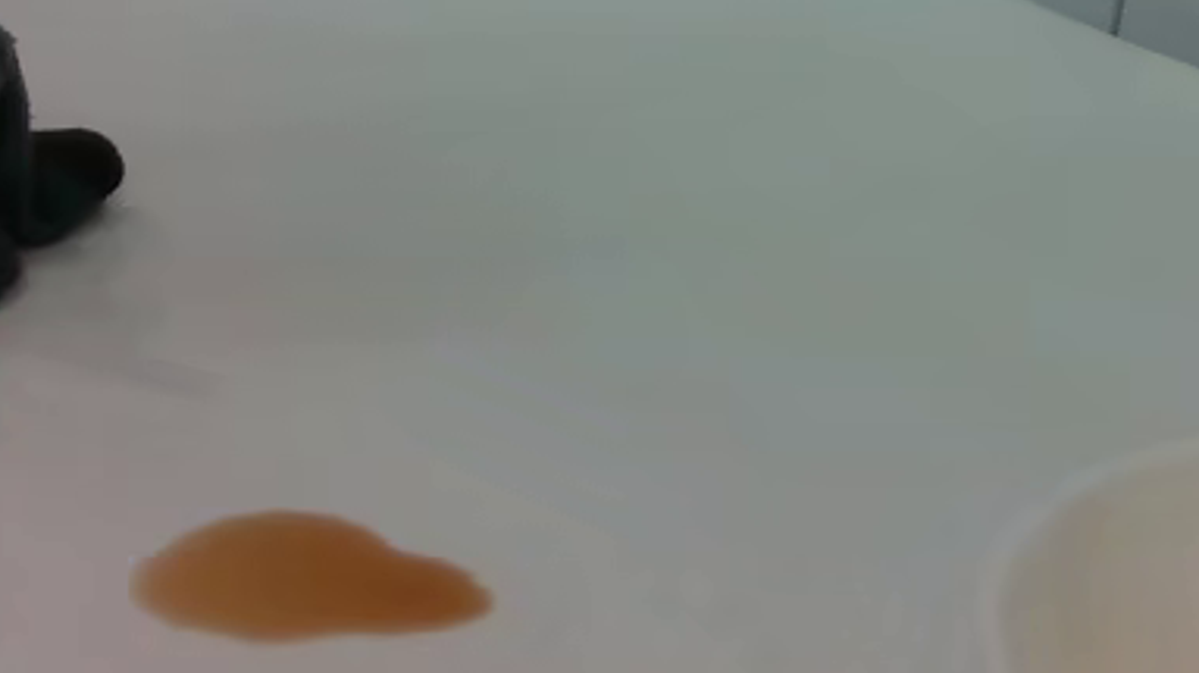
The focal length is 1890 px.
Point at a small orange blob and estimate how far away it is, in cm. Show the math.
Position in the image: (270, 577)
Endpoints: (136, 575), (471, 575)
Apparent size = 471 - 136 = 335 px
Physical size ≈ 4.7 cm
Distance from the camera = focal length · physical size / apparent size = 1890 · 4.7 / 335 = 26.5 cm
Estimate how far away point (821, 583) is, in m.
0.29
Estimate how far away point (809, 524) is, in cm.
30.8
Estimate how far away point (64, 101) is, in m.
0.43
